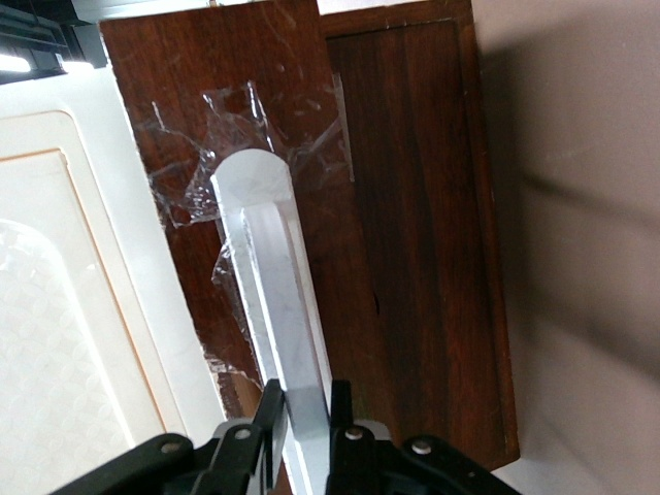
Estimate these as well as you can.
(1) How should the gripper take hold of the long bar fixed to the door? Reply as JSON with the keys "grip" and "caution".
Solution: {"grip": "close the fingers around the sides of the bar", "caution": "avoid snagging the loose clear plastic around it"}
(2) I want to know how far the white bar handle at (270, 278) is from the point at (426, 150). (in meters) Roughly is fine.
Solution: I get 0.16 m.
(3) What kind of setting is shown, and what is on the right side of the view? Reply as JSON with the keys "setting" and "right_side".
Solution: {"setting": "indoors, in front of door-like panels", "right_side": "a plain pinkish-beige surface with shadows on it"}
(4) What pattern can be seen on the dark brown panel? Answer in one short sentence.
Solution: It has a streaky wood-grain pattern.
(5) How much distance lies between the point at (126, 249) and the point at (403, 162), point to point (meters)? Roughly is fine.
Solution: Estimated: 0.18 m.
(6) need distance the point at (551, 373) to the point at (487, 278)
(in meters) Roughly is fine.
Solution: It comes to 0.08 m.
